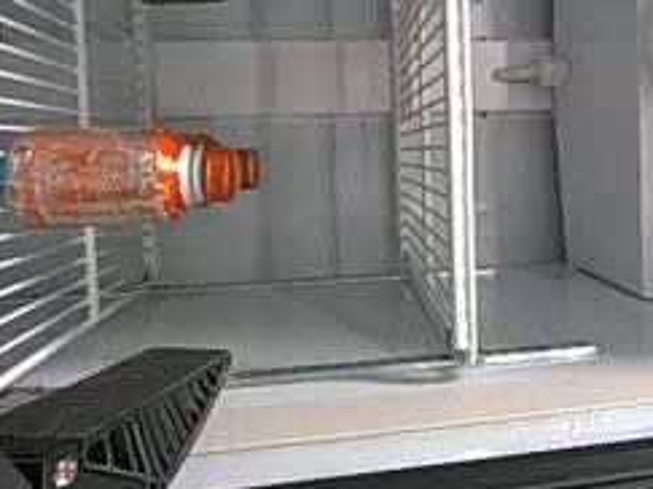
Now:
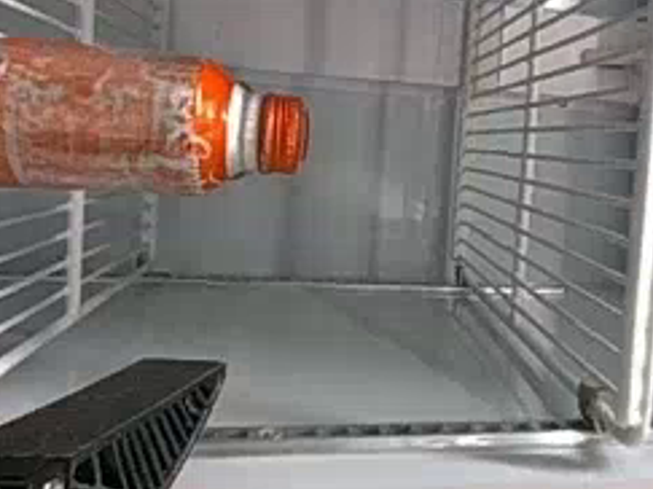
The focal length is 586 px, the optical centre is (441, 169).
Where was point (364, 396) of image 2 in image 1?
[301, 353]
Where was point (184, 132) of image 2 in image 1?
[150, 182]
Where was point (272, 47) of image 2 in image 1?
[235, 97]
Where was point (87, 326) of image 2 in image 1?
[105, 327]
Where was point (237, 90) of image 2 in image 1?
[186, 148]
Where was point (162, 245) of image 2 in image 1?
[163, 264]
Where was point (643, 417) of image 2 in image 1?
[470, 344]
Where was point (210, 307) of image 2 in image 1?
[201, 307]
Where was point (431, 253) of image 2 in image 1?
[384, 250]
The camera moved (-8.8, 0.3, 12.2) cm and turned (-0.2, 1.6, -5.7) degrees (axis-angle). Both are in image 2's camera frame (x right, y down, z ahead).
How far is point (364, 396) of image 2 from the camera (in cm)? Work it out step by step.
Match in image 1: (301, 353)
Lens distortion: small
Without the rotation = (301, 353) rotated by (0.2, -1.6, 5.7) degrees = (266, 336)
Shift in x = 266 − 364 = -98 px
Pixels from centre = 266 − 441 = -175 px
Depth = (focal length × move right − pixels from centre × move ahead) ÷ shift = (586 × (-8.8) − (-175) × 12.2) ÷ (-98) = (-5156.8 − (-2135)) ÷ (-98) = -3021.8 ÷ (-98) = 30.8 cm
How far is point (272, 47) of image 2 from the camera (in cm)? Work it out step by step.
Match in image 1: (235, 97)
Lens distortion: small
Without the rotation = (235, 97) rotated by (0.2, -1.6, 5.7) degrees = (225, 73)
Shift in x = 225 − 272 = -47 px
Pixels from centre = 225 − 441 = -216 px
Depth = (focal length × move right − pixels from centre × move ahead) ÷ shift = (586 × (-8.8) − (-216) × 12.2) ÷ (-47) = (-5156.8 − (-2635.2)) ÷ (-47) = -2521.6 ÷ (-47) = 53.7 cm
